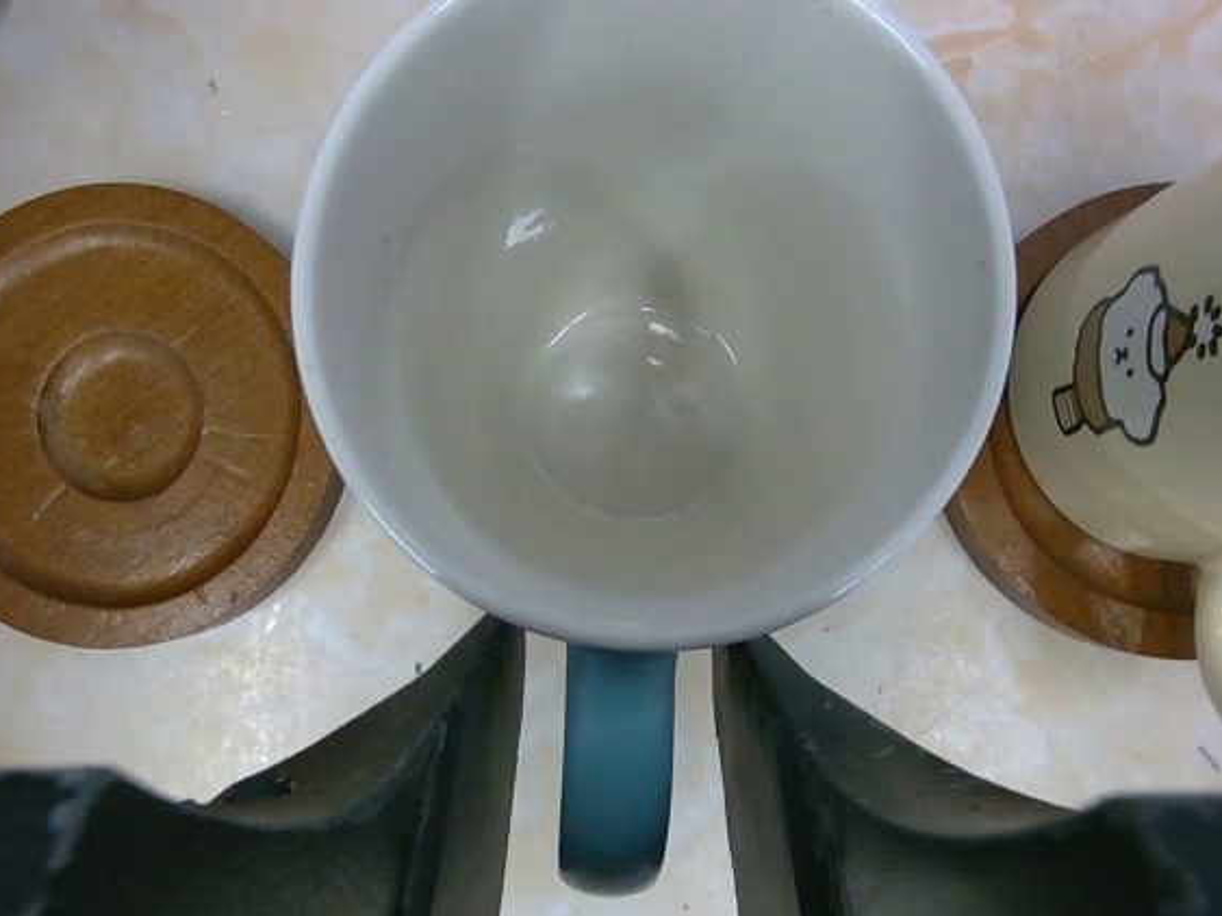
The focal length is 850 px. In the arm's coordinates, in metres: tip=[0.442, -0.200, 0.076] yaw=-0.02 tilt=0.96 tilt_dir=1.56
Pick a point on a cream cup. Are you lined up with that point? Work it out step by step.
Cream cup: at (1157, 370)
Going straight down, the gripper lands at: (619, 631)
Offset right in the image: about 0.087 m
Offset up in the image: about 0.042 m
Image right, in the arm's axes = (cos(yaw), sin(yaw)) = (cos(-0.02), sin(-0.02)) = (1.000, -0.020)
Image up, in the arm's axes = (-sin(yaw), cos(yaw)) = (0.020, 1.000)
Move = offset right * image right + offset up * image up = 0.087 * (1.000, -0.020) + 0.042 * (0.020, 1.000) = (0.088, 0.040) m
New position = tip + move = (0.442, -0.200) + (0.088, 0.040) = (0.530, -0.160) m
Distance to move = sqrt(0.088^2 + 0.040^2) = 0.097 m
Lined up (within 0.02 m)? 0.097 >= 0.02, so no
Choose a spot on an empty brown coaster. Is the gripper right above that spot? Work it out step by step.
Empty brown coaster: at (116, 415)
Going straight down, the gripper lands at: (619, 631)
Offset right in the image: about -0.123 m
Offset up in the image: about 0.051 m
Image right, in the arm's axes = (cos(yaw), sin(yaw)) = (cos(-0.02), sin(-0.02)) = (1.000, -0.020)
Image up, in the arm's axes = (-sin(yaw), cos(yaw)) = (0.020, 1.000)
Move = offset right * image right + offset up * image up = -0.123 * (1.000, -0.020) + 0.051 * (0.020, 1.000) = (-0.122, 0.053) m
New position = tip + move = (0.442, -0.200) + (-0.122, 0.053) = (0.320, -0.147) m
Distance to move = sqrt((-0.122)^2 + 0.053^2) = 0.133 m
Lined up (within 0.02 m)? 0.133 >= 0.02, so no
